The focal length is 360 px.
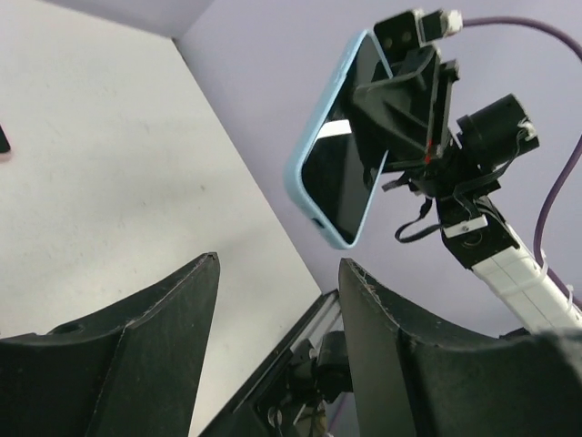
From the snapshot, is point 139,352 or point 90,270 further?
point 90,270

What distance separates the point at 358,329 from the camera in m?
0.107

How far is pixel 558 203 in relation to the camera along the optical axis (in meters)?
0.685

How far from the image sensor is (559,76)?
2.085 ft

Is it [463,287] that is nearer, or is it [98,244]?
[98,244]

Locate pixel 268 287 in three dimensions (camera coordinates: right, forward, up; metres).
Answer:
(-0.039, 0.690, -0.124)

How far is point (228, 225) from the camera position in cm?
68.6

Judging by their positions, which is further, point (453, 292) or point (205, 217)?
point (453, 292)

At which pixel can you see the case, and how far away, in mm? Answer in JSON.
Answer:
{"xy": [296, 177], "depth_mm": 191}

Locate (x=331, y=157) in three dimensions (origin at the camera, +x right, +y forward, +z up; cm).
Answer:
(2.5, 21.3, 3.9)

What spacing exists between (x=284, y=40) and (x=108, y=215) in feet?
1.820

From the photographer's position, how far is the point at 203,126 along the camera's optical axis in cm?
77.7

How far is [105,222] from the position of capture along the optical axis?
0.481m

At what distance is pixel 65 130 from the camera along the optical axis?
0.500m

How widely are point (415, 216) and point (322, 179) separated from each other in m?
0.623

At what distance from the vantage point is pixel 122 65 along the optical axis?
664 mm

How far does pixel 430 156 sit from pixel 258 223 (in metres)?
0.528

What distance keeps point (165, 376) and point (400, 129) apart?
232mm
